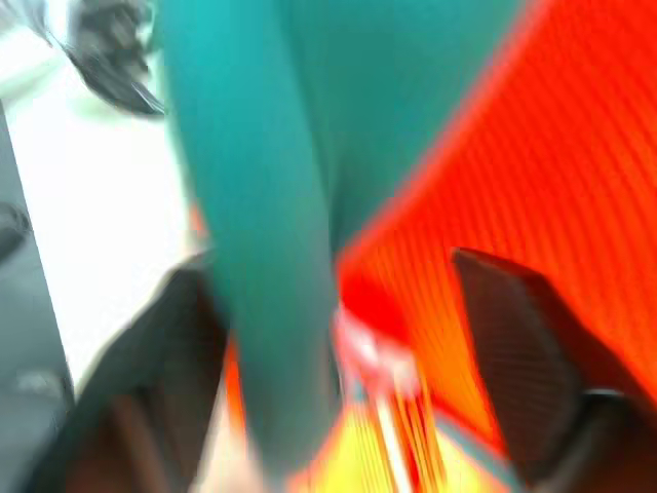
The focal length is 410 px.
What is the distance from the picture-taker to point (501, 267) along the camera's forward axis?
8.1 centimetres

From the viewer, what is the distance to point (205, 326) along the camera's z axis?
2.86 inches

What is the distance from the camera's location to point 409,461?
177 millimetres

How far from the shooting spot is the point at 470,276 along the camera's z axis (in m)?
0.093

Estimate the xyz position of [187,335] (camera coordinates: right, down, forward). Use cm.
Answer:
(-2.3, 1.5, 6.8)

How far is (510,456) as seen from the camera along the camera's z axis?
0.072m

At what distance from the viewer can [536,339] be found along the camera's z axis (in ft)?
0.215

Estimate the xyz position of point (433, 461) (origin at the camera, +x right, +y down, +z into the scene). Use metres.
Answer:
(0.051, 0.099, 0.184)

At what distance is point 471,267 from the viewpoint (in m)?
0.093

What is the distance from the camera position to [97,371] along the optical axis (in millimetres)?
64

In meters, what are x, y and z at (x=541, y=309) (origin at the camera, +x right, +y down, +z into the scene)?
(0.036, 0.010, 0.066)

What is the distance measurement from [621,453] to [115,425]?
2.86 inches

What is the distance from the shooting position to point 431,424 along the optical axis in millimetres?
177
